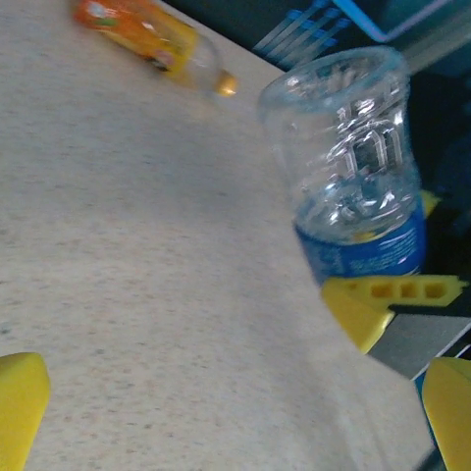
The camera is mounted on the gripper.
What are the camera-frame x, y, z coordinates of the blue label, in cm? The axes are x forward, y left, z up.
(18.4, -8.1, -0.9)
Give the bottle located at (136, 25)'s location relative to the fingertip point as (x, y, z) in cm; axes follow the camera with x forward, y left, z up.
(30.0, 9.7, 25.2)
